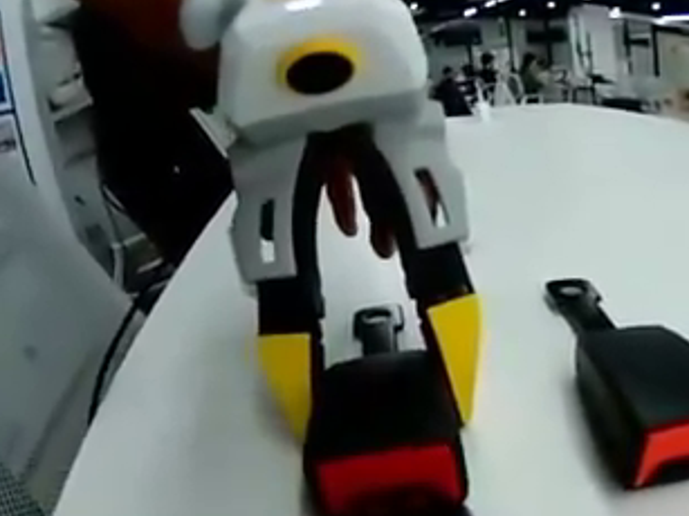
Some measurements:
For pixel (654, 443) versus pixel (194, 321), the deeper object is pixel (194, 321).
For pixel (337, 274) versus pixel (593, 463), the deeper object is pixel (337, 274).
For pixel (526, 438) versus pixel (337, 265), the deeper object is pixel (337, 265).
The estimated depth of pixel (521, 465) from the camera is 14.6 cm.
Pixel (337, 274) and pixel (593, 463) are 23.0 cm apart.
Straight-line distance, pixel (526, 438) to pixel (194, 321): 24.2 cm.
